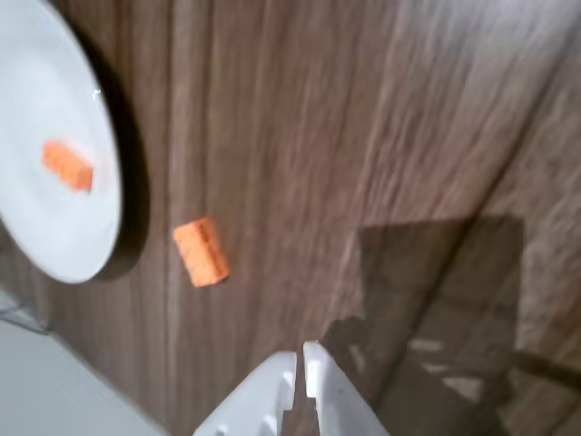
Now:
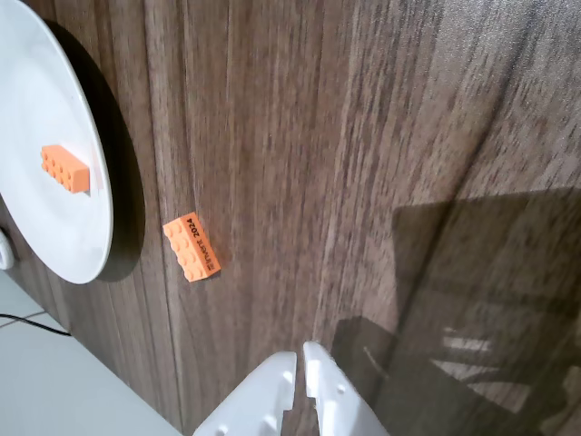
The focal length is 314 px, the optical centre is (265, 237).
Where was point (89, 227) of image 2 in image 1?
[88, 226]
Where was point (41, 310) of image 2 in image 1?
[15, 306]
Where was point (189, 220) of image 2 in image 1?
[201, 225]
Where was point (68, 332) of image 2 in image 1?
[45, 331]
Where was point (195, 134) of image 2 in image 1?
[215, 144]
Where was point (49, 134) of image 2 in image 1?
[50, 129]
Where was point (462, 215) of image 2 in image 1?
[476, 240]
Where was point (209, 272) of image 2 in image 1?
[217, 278]
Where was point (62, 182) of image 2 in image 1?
[64, 179]
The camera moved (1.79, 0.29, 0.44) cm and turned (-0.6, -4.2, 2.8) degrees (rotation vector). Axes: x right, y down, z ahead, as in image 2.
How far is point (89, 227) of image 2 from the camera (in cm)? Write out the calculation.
Match in image 1: (88, 226)
Lens distortion: small
With the camera's turn undone = (88, 226) rotated by (0.6, 4.2, -2.8) degrees = (117, 231)
Shift in x = 117 - 89 = 28 px
Pixels from centre = 117 - 265 = -148 px
Depth = (focal length · move right - pixels from centre · move ahead) / shift = (314 · 1.79 - (-148) · 0.44) / 28 = (562.06 - (-65.12)) / 28 = 627.18 / 28 = 22.4 cm
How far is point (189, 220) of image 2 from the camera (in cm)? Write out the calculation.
Match in image 1: (201, 225)
Lens distortion: small
With the camera's turn undone = (201, 225) rotated by (0.6, 4.2, -2.8) degrees = (224, 224)
Shift in x = 224 - 189 = 35 px
Pixels from centre = 224 - 265 = -41 px
Depth = (focal length · move right - pixels from centre · move ahead) / shift = (314 · 1.79 - (-41) · 0.44) / 35 = (562.06 - (-18.04)) / 35 = 580.1 / 35 = 16.6 cm
